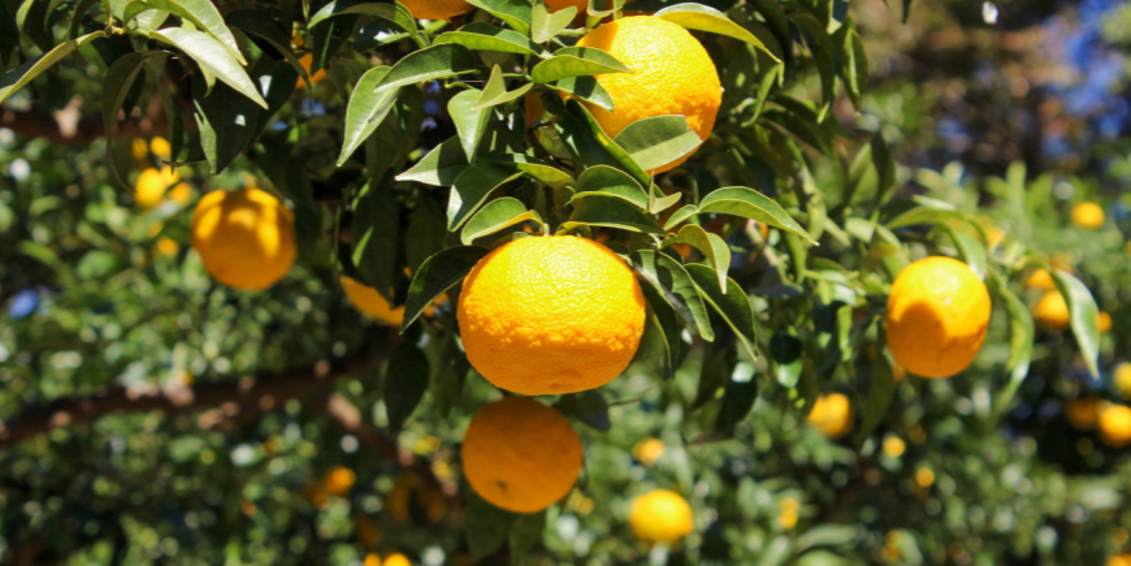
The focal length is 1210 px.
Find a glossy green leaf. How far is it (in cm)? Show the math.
Position in the image: (752, 208)
Endpoints: (707, 194), (817, 243)
Apparent size = sqrt((817 - 707)**2 + (243 - 194)**2) = 120 px
Actual size ~ 4.5 cm
Depth = focal length * actual size / apparent size = 1210 * 4.5 / 120 = 45.4 cm
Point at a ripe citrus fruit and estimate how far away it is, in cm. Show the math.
Position in the image: (550, 315)
Endpoints: (459, 320), (644, 310)
Apparent size = sqrt((644 - 459)**2 + (320 - 310)**2) = 185 px
Actual size ~ 6.8 cm
Depth = focal length * actual size / apparent size = 1210 * 6.8 / 185 = 44.5 cm
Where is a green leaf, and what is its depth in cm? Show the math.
Position in the image: (1015, 342)
Endpoints: (995, 271), (1008, 409)
Apparent size = sqrt((1008 - 995)**2 + (409 - 271)**2) = 139 px
Actual size ~ 7.4 cm
Depth = focal length * actual size / apparent size = 1210 * 7.4 / 139 = 64.4 cm
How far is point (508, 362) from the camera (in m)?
0.449
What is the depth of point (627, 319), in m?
0.447
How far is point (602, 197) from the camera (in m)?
0.452
